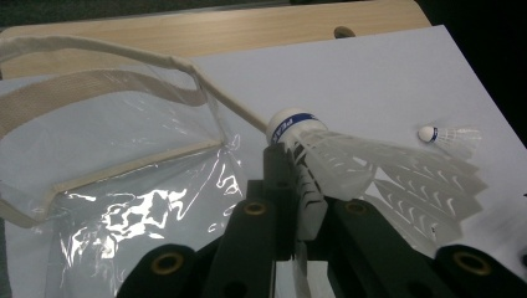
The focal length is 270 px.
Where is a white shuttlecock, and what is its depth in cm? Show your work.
Pixel: (456, 139)
Opposite edges: (448, 154), (449, 128)
Size in the image = sqrt((449 - 448)**2 + (154 - 128)**2) = 26 px
Physical size ~ 4.3 cm
Distance from the camera = focal length * physical size / size in the image = 270 * 4.3 / 26 = 44.7 cm
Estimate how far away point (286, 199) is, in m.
0.08
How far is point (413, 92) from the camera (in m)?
0.49
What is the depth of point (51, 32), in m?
0.37
